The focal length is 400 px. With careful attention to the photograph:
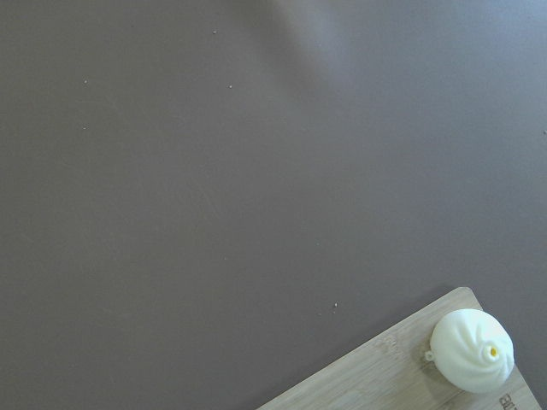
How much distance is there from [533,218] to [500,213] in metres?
0.034

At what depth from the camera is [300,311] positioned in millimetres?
320

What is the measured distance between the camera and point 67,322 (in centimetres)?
29.4

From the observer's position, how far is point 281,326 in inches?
12.39

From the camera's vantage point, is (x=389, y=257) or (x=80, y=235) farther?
(x=389, y=257)

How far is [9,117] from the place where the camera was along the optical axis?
32.6 cm

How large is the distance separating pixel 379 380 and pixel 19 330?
270 millimetres

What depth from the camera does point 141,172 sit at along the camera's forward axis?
329 millimetres

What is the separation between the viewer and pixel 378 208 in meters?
0.350

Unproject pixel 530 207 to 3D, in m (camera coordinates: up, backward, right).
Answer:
(-0.001, -0.372, 0.241)

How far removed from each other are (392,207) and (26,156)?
309 millimetres

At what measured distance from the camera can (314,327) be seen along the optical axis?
1.043 ft

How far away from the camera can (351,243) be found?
33.9 centimetres

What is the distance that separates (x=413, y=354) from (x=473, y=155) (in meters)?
0.194

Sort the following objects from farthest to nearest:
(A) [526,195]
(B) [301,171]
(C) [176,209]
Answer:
(A) [526,195], (B) [301,171], (C) [176,209]

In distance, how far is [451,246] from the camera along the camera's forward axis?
1.152ft

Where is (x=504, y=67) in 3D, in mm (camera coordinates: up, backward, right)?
(144, -408, 238)

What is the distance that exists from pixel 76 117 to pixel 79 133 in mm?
15

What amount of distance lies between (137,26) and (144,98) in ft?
0.239

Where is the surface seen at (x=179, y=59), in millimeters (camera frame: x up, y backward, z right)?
(134, -360, -85)

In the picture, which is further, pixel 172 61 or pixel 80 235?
pixel 172 61

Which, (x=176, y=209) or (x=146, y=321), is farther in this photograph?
(x=176, y=209)

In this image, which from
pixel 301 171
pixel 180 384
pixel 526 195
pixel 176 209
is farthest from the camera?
pixel 526 195
